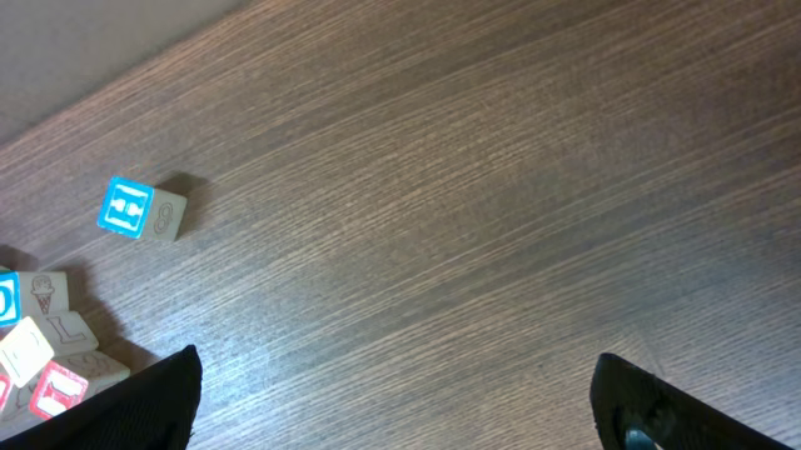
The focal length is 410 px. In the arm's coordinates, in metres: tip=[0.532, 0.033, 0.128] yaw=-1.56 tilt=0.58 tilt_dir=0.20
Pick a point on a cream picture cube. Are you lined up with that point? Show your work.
Cream picture cube: pixel (70, 338)
Spot straight below the gripper: (427, 320)
Gap right in the picture ≈ -0.213 m
Gap up in the picture ≈ -0.014 m
Picture right, in the arm's axes = (cos(yaw), sin(yaw)) = (cos(-1.56), sin(-1.56)) = (0.011, -1.000)
Picture up, in the arm's axes = (-sin(yaw), cos(yaw)) = (1.000, 0.011)
Move = gap right × picture right + gap up × picture up = -0.213 × (0.011, -1.000) + (-0.014) × (1.000, 0.011) = (-0.016, 0.213) m
New position = tip + move = (0.532, 0.033) + (-0.016, 0.213) = (0.516, 0.246) m
Distance to move = √((-0.016)² + 0.213²) = 0.214 m
Lined up (within 0.02 m)? 0.214 ≥ 0.02, so no
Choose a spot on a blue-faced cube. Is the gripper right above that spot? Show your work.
Blue-faced cube: pixel (143, 210)
Spot straight below the gripper: (427, 320)
Gap right in the picture ≈ -0.158 m
Gap up in the picture ≈ 0.061 m
Picture right, in the arm's axes = (cos(yaw), sin(yaw)) = (cos(-1.56), sin(-1.56)) = (0.011, -1.000)
Picture up, in the arm's axes = (-sin(yaw), cos(yaw)) = (1.000, 0.011)
Move = gap right × picture right + gap up × picture up = -0.158 × (0.011, -1.000) + 0.061 × (1.000, 0.011) = (0.059, 0.159) m
New position = tip + move = (0.532, 0.033) + (0.059, 0.159) = (0.591, 0.192) m
Distance to move = √(0.059² + 0.159²) = 0.170 m
Lined up (within 0.02 m)? 0.170 ≥ 0.02, so no
